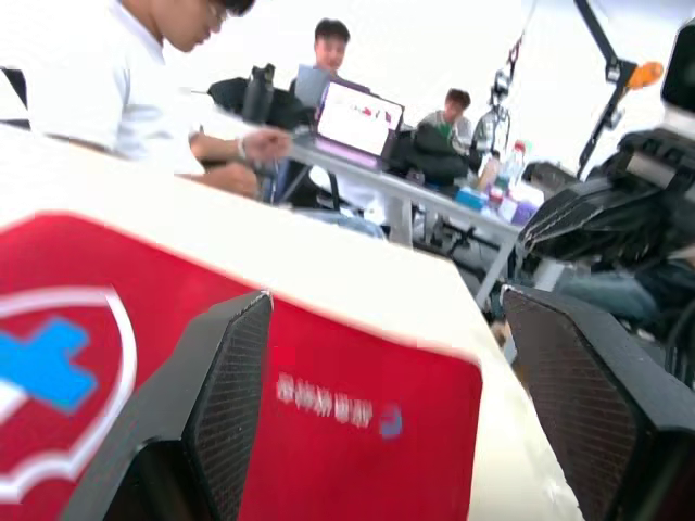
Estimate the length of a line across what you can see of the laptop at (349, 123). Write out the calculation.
Real size ~ 27.9 cm
Edges: (318, 112), (395, 140)
Apparent size = sqrt((395 - 318)**2 + (140 - 112)**2) = 82 px
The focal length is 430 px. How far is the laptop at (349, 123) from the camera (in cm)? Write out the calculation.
Depth = focal length * real size / apparent size = 430 * 27.9 / 82 = 146.3 cm
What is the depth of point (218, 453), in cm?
6.6
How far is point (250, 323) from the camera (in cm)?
8.7
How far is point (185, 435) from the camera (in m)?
0.056
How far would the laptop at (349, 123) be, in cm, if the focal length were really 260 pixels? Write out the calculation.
Depth = focal length * real size / apparent size = 260 * 27.9 / 82 = 88.5 cm
